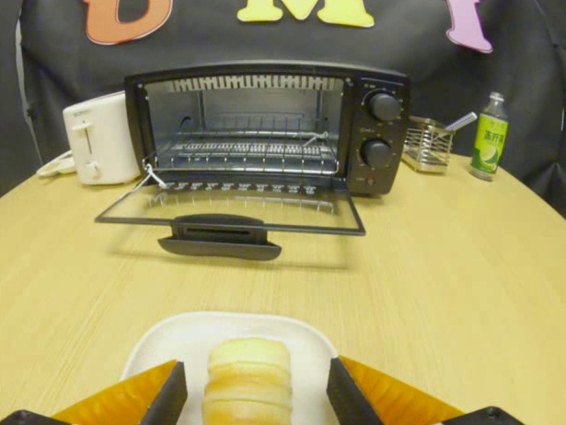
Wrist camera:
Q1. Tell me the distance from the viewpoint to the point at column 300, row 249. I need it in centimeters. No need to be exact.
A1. Approx. 28 cm

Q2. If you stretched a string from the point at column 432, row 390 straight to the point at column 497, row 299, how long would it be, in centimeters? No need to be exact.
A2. Approx. 13 cm

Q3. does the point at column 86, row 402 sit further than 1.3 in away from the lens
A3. Yes

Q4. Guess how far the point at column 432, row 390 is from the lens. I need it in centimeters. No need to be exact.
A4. Approx. 14 cm

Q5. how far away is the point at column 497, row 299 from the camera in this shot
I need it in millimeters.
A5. Approx. 211 mm

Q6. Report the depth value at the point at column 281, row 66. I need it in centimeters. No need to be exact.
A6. Approx. 28 cm

